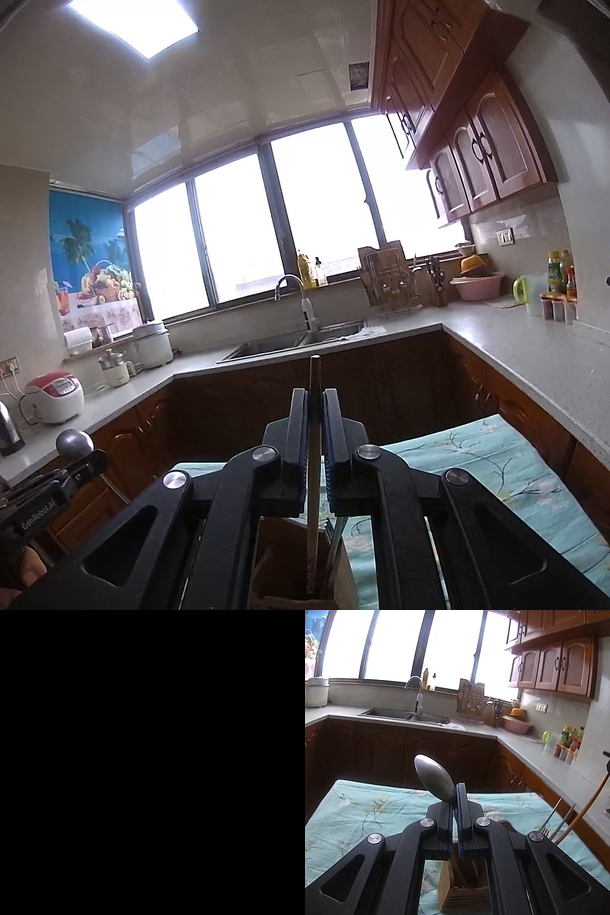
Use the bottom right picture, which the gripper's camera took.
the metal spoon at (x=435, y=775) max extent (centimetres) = 3
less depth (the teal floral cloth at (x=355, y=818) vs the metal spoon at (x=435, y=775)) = metal spoon
